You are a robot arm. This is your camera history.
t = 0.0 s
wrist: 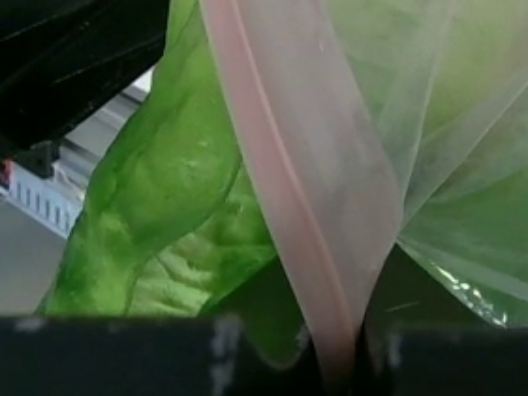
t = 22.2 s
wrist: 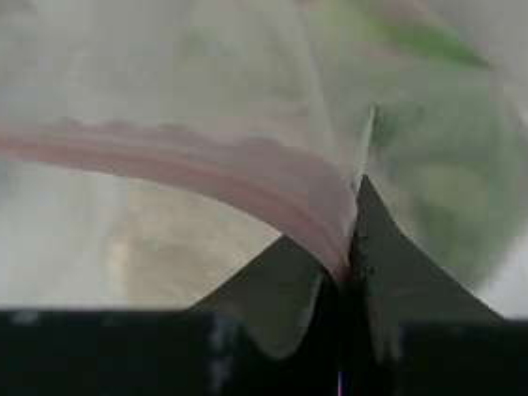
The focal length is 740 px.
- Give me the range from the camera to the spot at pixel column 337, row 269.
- Roughly 10.0 centimetres.
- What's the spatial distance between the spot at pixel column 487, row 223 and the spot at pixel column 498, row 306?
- Roughly 6.0 centimetres.
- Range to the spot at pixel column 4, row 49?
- Roughly 47.5 centimetres.
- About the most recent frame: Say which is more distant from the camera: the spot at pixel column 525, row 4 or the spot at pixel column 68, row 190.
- The spot at pixel column 68, row 190.
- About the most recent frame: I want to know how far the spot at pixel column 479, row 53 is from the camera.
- Roughly 39.7 centimetres.
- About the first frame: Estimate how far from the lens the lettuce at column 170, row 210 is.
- Roughly 13.4 centimetres.
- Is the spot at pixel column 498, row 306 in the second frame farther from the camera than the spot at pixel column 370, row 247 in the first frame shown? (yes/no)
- Yes.
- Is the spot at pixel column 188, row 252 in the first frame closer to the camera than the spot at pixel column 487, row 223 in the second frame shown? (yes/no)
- Yes.
